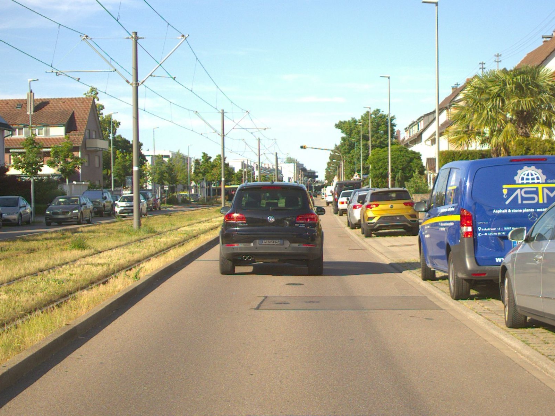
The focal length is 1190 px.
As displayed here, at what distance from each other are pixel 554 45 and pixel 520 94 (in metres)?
39.6

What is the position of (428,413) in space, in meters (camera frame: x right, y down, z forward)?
(1.03, 1.40, 8.13)

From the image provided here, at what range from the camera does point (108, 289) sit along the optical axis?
1696 centimetres

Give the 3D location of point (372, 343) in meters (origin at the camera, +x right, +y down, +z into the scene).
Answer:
(0.93, 1.33, 11.70)

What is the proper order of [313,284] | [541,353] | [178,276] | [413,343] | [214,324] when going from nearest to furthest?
[541,353], [413,343], [214,324], [313,284], [178,276]

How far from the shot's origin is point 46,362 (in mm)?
10161

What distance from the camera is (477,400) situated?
8564 mm

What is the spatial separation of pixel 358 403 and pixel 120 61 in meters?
35.3

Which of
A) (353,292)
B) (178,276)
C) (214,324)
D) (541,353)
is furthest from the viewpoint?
(178,276)

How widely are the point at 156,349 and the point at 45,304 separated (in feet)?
14.5

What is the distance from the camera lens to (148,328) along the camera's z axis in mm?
12895

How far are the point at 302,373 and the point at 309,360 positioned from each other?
630mm

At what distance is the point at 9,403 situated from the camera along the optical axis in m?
8.43

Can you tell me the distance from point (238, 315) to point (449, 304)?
10.5ft

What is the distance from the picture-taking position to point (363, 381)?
953 centimetres

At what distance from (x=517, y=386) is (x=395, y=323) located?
13.9ft

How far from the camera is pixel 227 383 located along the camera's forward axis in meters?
9.30

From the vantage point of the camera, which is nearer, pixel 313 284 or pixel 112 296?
pixel 112 296

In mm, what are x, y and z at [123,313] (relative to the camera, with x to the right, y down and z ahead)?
(-1867, 1269, 14457)

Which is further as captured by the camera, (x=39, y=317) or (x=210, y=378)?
(x=39, y=317)

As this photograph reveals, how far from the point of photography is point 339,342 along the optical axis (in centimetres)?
1157

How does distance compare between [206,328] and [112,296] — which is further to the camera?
[112,296]

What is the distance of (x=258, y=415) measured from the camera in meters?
8.01
